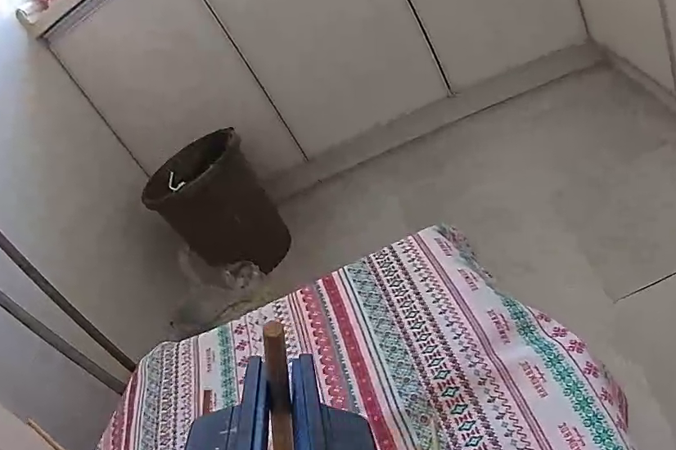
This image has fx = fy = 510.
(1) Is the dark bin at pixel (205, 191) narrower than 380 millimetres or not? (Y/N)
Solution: Y
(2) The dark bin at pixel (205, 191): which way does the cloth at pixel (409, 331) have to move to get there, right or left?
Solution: left
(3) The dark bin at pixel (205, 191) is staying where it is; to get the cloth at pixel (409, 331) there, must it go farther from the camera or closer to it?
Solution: farther
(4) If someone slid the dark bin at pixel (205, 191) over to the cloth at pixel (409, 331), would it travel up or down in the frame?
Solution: down
